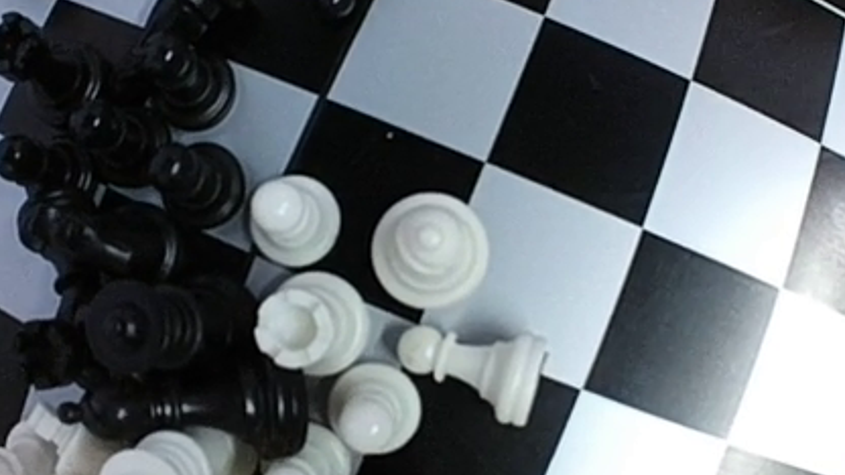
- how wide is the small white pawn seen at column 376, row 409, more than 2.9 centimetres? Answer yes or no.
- no
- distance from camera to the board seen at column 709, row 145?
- 12.8 centimetres
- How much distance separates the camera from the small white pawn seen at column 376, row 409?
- 11.1 centimetres
